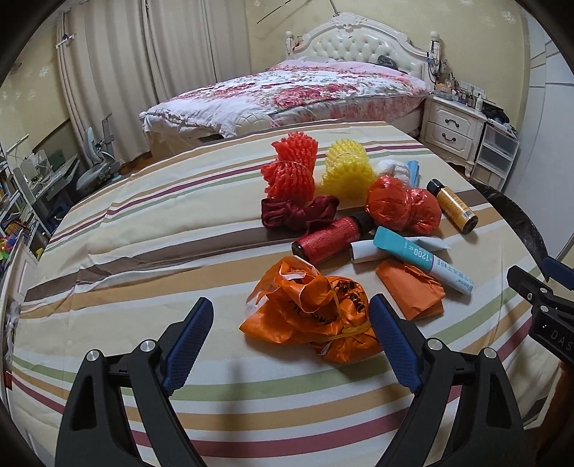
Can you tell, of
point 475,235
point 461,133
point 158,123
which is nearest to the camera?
point 475,235

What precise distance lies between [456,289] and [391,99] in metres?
1.193

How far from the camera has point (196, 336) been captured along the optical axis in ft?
0.291

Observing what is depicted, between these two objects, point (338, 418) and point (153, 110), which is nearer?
point (338, 418)

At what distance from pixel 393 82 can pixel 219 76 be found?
234.7 cm

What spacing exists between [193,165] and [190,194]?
0.304 feet

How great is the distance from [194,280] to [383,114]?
1176 mm

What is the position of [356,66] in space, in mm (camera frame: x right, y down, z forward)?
(577, -1522, 1411)

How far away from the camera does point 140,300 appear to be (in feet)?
0.524

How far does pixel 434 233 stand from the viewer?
0.590ft

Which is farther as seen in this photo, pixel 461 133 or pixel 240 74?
pixel 240 74

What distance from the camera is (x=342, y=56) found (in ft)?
5.582

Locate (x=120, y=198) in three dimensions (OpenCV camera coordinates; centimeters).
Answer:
(-29.7, -7.5, 29.5)

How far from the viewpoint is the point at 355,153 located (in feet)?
0.670

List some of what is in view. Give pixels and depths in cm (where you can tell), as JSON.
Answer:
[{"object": "striped cloth", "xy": [143, 223], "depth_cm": 23.5}, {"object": "red foam net", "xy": [290, 168]}, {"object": "crumpled orange plastic bag", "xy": [312, 312], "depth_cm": 11.6}, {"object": "white paper scrap", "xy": [365, 251], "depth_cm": 16.0}, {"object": "knotted red plastic bag", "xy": [403, 205], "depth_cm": 16.4}, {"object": "amber bottle", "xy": [452, 205], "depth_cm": 17.9}]

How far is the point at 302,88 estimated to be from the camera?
0.684 meters

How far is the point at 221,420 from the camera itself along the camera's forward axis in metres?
0.098

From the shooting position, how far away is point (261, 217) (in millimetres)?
200
